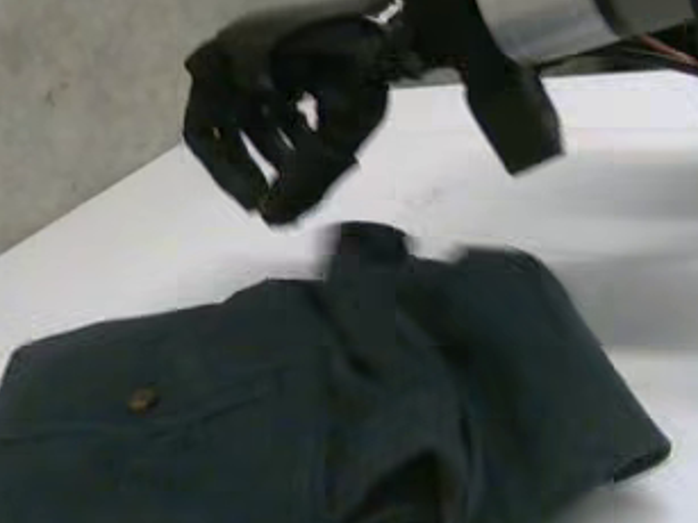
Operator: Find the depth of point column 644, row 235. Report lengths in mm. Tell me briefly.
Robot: The range from the camera to point column 644, row 235 is 504 mm.
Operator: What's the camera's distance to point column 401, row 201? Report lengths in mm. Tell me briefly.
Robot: In camera coordinates, point column 401, row 201 has a depth of 634 mm.
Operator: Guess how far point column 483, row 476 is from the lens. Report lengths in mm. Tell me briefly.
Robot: Point column 483, row 476 appears at a camera distance of 310 mm.
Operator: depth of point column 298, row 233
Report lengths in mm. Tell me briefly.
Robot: The distance between the lens and point column 298, row 233 is 634 mm.
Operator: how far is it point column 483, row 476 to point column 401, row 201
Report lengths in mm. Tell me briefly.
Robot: Straight-line distance, point column 483, row 476 to point column 401, row 201: 344 mm.
